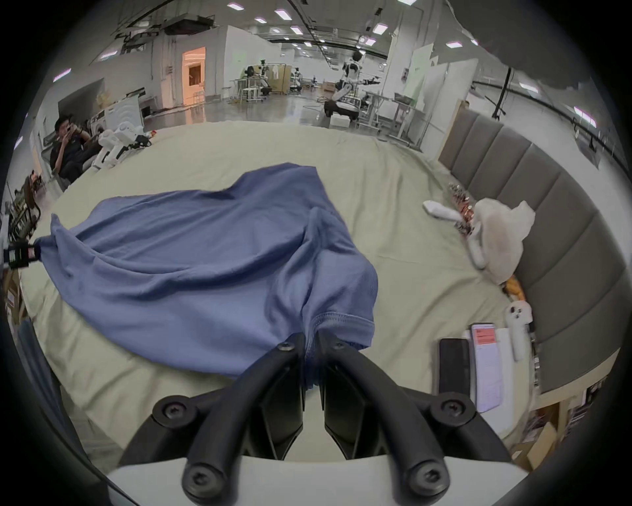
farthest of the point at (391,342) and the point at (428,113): the point at (428,113)
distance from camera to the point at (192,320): 17.2 centimetres
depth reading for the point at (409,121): 285.0 centimetres
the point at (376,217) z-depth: 36.4 centimetres
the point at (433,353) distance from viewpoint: 20.8 centimetres
